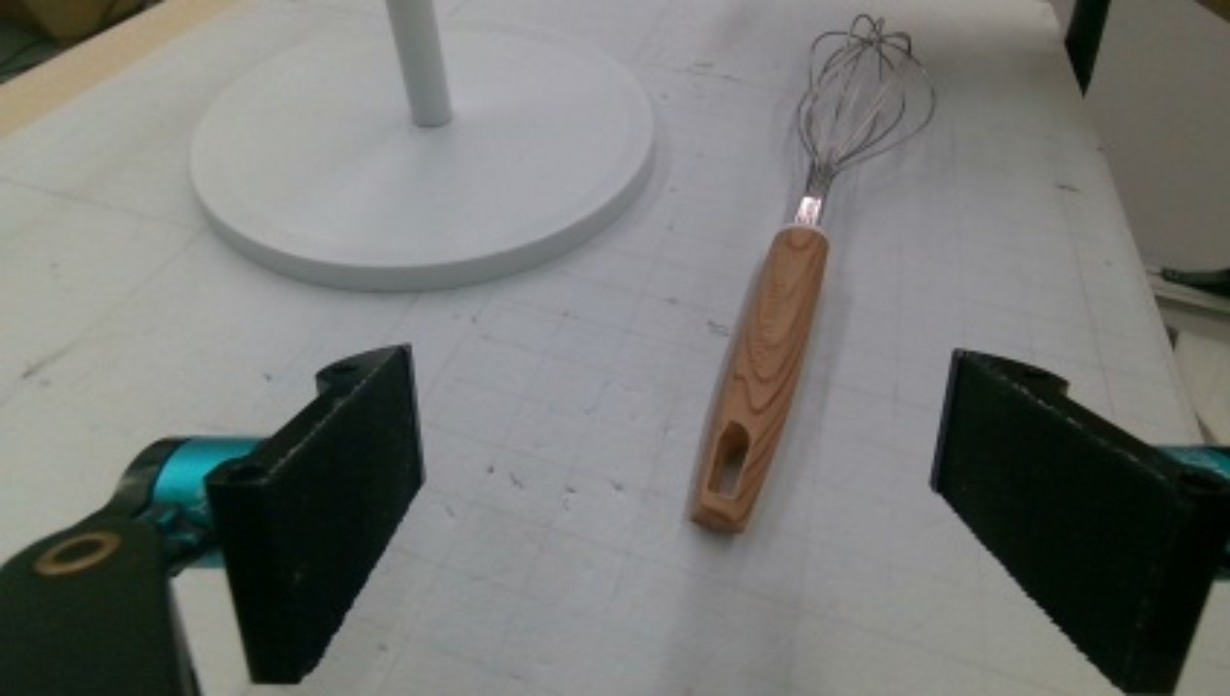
1. Raising the minimum range of a depth filter until one of the whisk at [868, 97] or the wooden handle is dropped, which goes first?
Options: the wooden handle | the whisk
the wooden handle
2. If I flick the whisk sideways toward whichever left-or-right border of the image is farthest, does it go left or right?
Options: right | left
left
3. Discarding the one that sits lower in the picture, which of the wooden handle or the whisk is kept?
Options: the whisk | the wooden handle
the whisk
